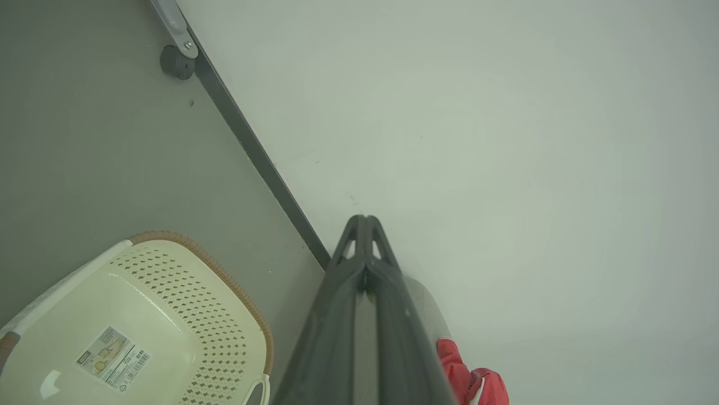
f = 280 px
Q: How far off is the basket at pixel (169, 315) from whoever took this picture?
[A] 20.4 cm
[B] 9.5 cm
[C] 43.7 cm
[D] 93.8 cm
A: [C]
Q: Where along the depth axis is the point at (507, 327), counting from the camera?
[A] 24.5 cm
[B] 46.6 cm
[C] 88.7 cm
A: [C]
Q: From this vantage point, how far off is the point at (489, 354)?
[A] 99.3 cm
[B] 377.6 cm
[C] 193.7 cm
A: [A]
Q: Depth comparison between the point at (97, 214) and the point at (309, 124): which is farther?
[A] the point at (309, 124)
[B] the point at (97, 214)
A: [A]
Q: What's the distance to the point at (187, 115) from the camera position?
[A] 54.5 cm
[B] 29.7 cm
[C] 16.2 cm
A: [A]
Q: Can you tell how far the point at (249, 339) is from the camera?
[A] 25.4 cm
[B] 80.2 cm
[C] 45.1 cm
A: [C]
